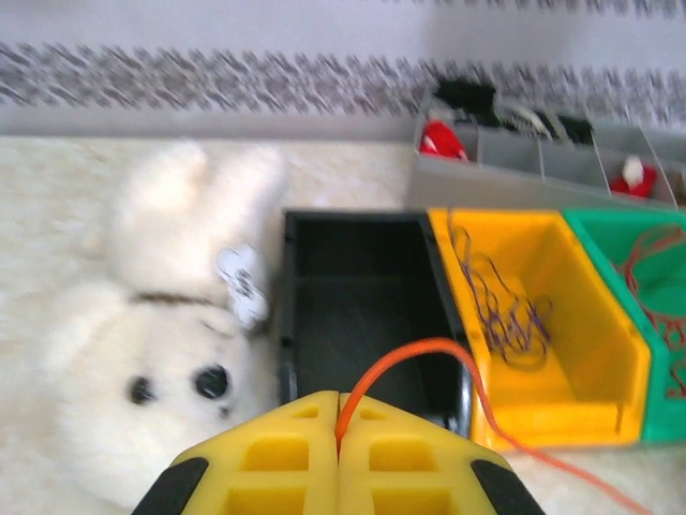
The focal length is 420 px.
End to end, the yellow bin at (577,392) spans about 18.5 centimetres.
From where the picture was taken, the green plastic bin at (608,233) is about 37.4 centimetres away.
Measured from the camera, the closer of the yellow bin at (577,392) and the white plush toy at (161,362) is the white plush toy.
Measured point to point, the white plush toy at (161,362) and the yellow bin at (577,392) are 30.6 centimetres apart.
